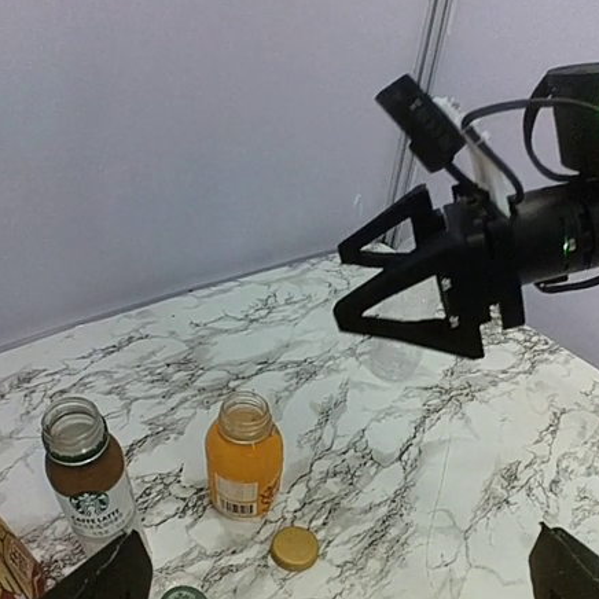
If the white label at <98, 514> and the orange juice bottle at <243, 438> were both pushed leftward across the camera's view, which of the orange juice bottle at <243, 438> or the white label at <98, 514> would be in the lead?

the white label

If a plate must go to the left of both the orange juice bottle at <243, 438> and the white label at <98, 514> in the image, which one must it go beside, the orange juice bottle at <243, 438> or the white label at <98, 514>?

the white label

